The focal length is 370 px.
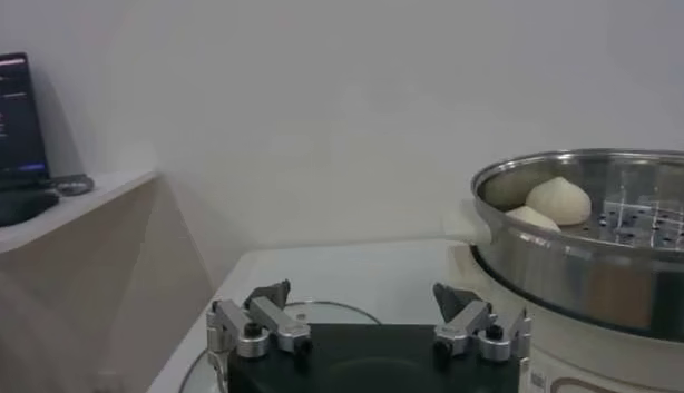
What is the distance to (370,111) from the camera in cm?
71.3

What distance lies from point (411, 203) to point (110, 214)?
683 millimetres

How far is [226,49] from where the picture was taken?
704 mm

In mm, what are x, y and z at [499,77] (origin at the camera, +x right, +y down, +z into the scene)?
(290, -219, 666)

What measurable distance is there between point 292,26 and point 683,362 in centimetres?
69.2

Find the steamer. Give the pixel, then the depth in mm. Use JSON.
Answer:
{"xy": [598, 249], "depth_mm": 258}

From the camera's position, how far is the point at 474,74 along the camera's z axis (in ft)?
2.20

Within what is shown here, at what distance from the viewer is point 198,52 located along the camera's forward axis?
0.71 m

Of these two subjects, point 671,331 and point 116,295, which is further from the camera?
point 116,295

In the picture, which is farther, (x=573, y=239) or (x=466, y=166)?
(x=466, y=166)

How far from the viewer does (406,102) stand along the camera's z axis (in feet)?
2.30

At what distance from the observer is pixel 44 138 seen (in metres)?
0.80

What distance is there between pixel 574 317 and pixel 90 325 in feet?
3.63

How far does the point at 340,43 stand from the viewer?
0.68 metres

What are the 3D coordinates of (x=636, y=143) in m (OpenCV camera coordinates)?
(0.554, -0.100, 0.670)

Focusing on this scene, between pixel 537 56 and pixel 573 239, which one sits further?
pixel 537 56

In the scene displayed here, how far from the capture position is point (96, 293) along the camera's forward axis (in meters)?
0.93

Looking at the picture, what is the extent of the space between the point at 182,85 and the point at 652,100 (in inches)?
34.66
